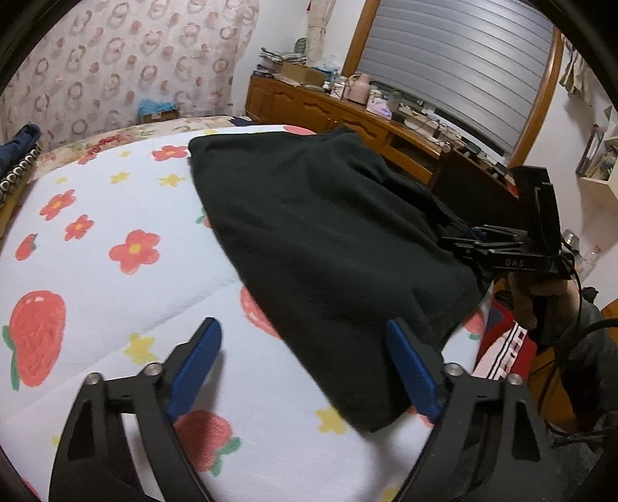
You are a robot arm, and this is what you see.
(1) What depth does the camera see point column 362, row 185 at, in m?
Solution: approx. 0.235 m
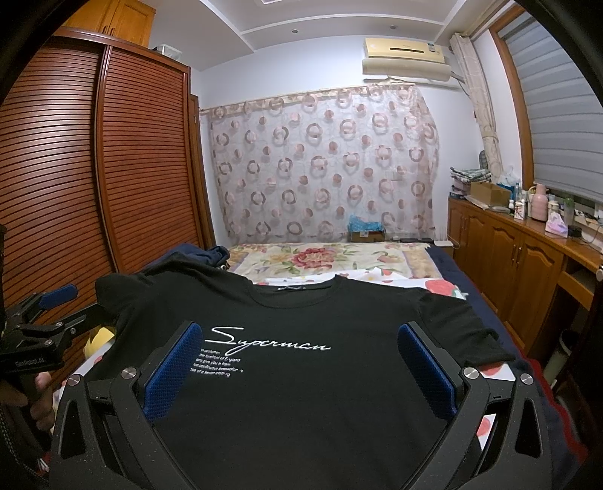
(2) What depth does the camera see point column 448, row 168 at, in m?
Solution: approx. 1.875 m
